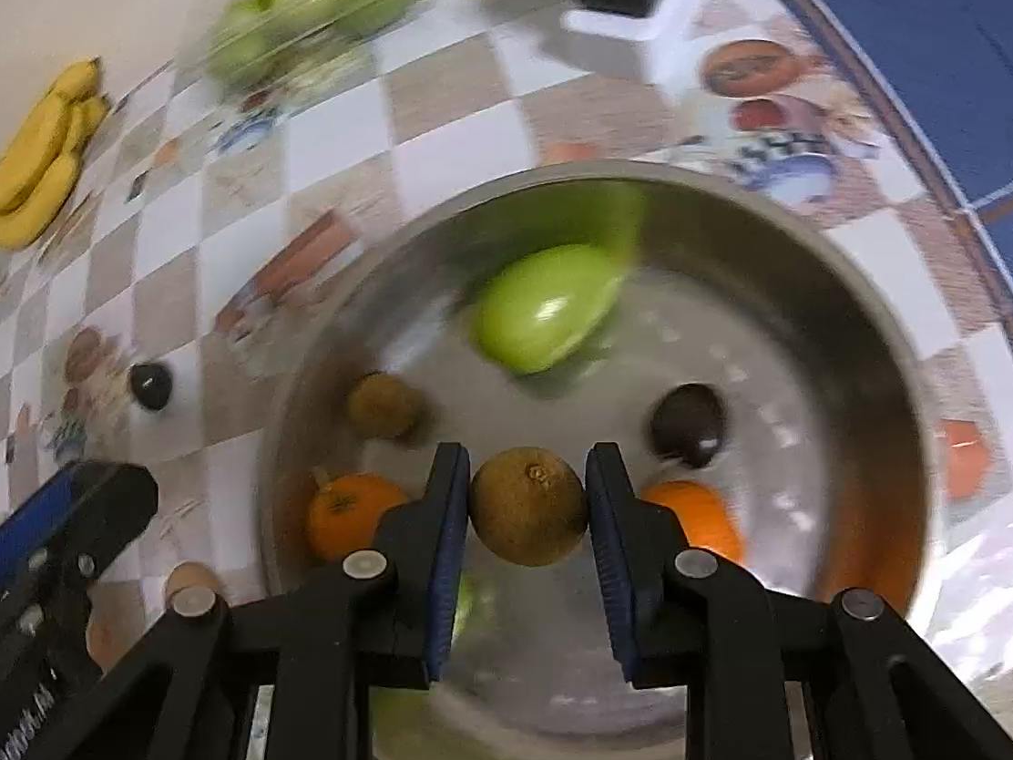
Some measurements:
<question>I'm about to grab the brown round fruit located at (526, 498). How wide is it in mm? No need to be exact. Just the number.</question>
<answer>24</answer>
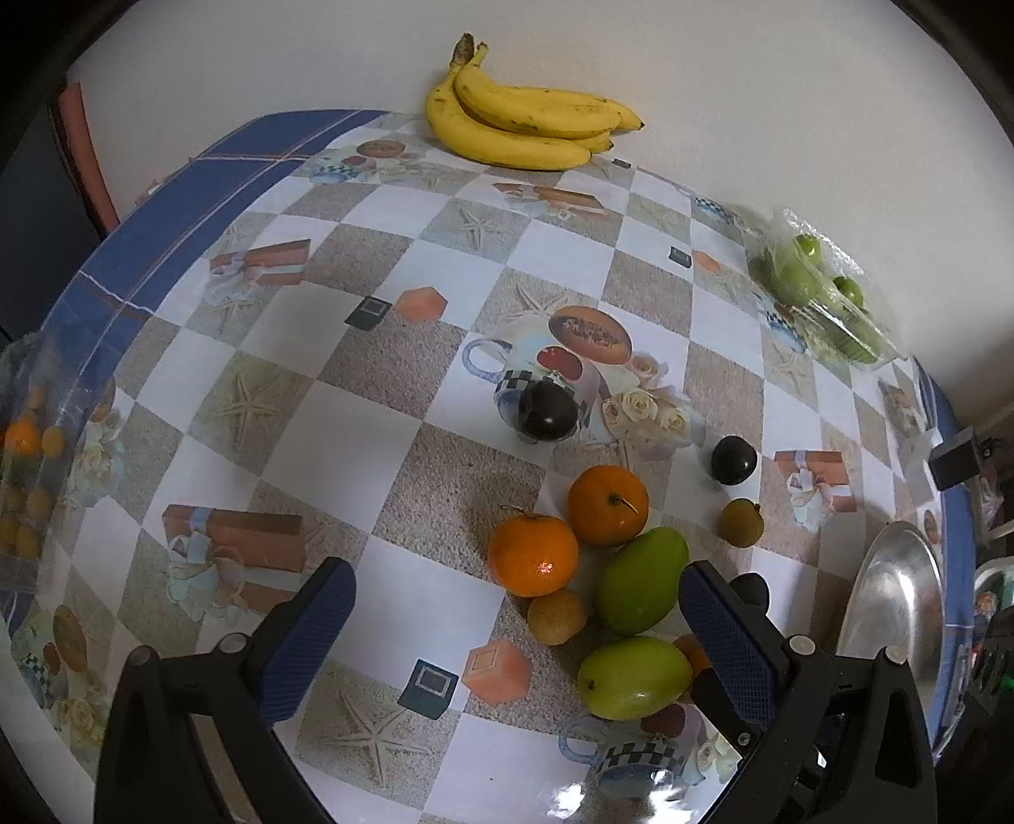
<question>I'm about to grab the orange located at (533, 550). How wide is it in mm? No need to be exact. Just the number.</question>
<answer>36</answer>
